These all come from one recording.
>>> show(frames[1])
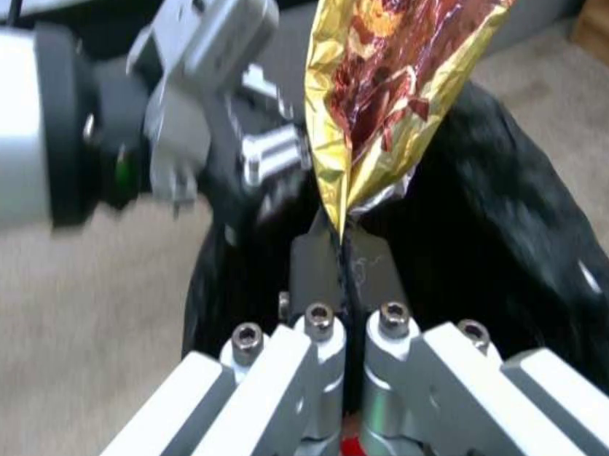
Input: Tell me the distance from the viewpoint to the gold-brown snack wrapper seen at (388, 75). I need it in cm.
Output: 13.2
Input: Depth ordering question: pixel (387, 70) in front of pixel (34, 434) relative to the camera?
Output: yes
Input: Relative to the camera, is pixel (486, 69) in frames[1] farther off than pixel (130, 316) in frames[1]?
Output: yes
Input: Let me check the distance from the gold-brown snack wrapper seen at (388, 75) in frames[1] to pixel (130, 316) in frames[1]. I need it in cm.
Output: 55.7
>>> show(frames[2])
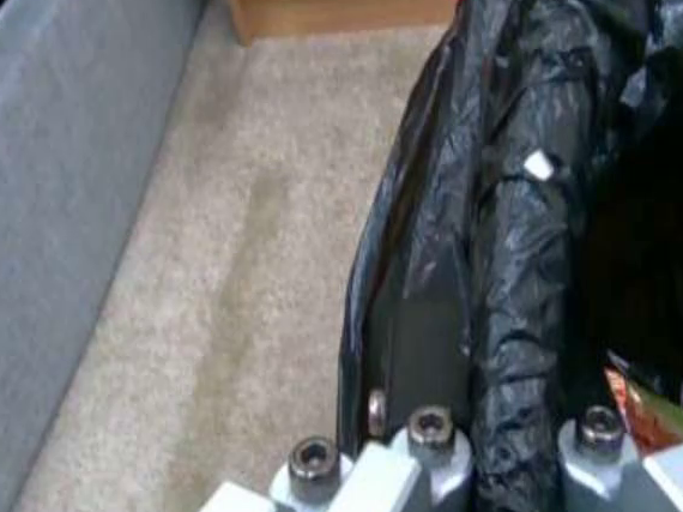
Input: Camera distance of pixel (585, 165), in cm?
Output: 11.1
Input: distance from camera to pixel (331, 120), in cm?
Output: 69.3
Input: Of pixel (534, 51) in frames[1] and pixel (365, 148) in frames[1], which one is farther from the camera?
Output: pixel (534, 51) in frames[1]
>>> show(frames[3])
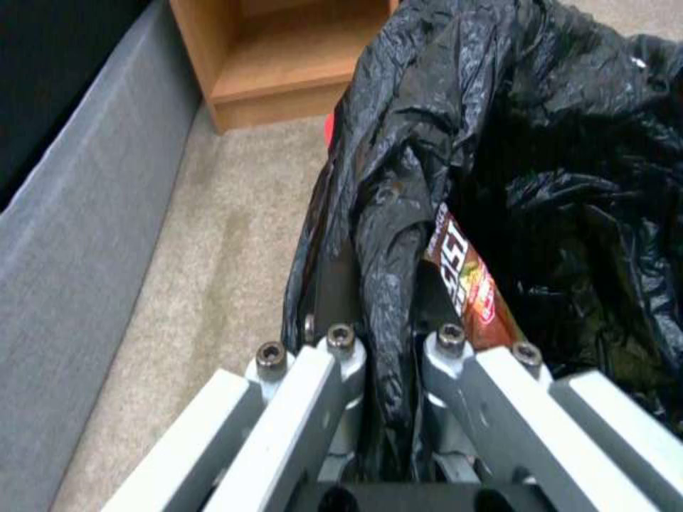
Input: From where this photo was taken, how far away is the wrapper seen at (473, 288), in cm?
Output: 16.7
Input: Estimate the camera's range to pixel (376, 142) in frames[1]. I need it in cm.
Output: 13.2
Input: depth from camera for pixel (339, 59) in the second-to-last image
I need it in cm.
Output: 75.5
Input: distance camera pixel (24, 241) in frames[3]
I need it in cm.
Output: 38.9
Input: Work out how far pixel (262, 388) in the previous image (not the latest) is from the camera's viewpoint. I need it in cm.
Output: 51.5
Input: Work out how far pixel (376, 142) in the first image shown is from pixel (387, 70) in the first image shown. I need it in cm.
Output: 2.1
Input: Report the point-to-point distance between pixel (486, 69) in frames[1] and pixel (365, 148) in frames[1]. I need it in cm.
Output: 97.8
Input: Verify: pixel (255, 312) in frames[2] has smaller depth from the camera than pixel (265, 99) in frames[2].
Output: yes
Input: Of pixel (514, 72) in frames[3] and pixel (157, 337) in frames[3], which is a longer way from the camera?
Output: pixel (157, 337) in frames[3]
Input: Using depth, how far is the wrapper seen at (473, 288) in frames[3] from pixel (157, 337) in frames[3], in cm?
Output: 48.2
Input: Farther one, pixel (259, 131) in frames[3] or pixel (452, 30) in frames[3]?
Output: pixel (259, 131) in frames[3]
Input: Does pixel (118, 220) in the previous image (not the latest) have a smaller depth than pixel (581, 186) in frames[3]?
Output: no
